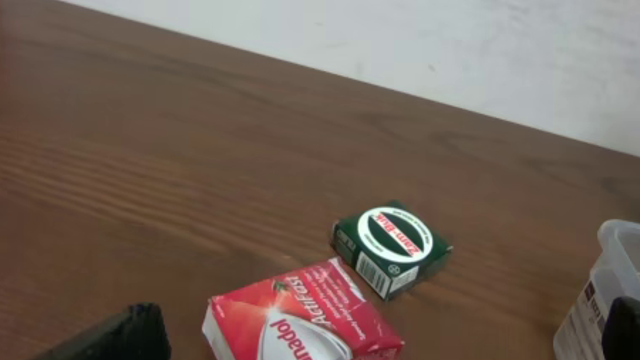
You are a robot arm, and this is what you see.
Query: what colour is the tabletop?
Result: Brown
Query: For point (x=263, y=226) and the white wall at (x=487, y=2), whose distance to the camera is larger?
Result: The white wall at (x=487, y=2)
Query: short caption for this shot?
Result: Two small medicine boxes on a tabletop
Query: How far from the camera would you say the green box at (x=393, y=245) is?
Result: Approximately 32.3 centimeters
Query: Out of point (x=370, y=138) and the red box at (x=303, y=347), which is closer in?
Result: The red box at (x=303, y=347)
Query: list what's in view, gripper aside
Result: Panadol box, Zam-Buk box, clear plastic container, wooden table, wall
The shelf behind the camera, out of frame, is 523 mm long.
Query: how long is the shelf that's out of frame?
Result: The shelf is 523 mm long.
